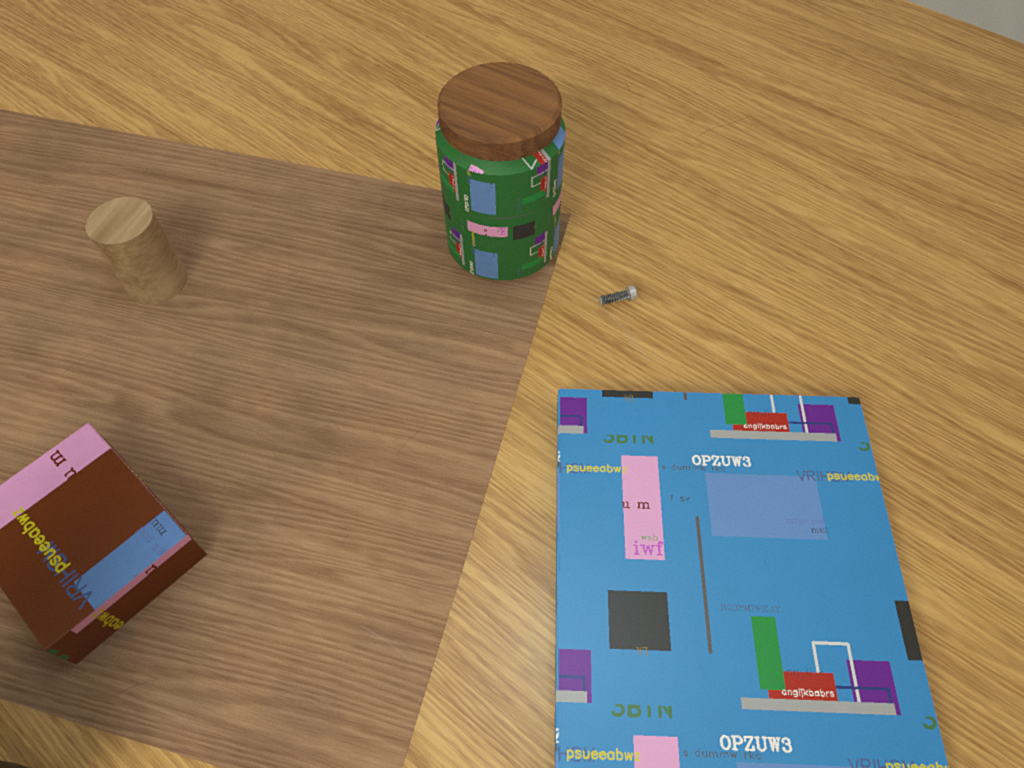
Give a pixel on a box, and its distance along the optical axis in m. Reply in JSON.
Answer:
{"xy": [86, 545], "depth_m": 0.349}

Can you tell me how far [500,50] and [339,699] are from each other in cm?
48.6

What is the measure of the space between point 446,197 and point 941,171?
1.144 feet

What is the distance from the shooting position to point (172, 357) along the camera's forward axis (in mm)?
440

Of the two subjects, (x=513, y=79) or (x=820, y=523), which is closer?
(x=820, y=523)

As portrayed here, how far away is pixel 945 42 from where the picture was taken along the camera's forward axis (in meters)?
0.60

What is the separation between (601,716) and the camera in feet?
1.06

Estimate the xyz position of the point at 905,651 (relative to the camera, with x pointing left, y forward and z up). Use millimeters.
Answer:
(-175, 335, -119)

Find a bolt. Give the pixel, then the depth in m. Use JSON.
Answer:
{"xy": [619, 296], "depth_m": 0.455}

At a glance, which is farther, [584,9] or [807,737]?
[584,9]

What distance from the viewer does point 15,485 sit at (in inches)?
14.40

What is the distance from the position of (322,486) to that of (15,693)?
16.2 cm

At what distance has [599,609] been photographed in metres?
0.35

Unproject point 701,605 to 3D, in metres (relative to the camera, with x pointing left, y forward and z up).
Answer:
(-0.087, 0.347, -0.102)

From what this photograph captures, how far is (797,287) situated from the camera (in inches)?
18.35

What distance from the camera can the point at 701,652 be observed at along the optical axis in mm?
336

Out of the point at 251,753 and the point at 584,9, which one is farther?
the point at 584,9

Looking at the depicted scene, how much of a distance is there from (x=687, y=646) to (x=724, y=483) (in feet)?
0.28

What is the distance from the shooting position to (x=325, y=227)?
0.49 metres
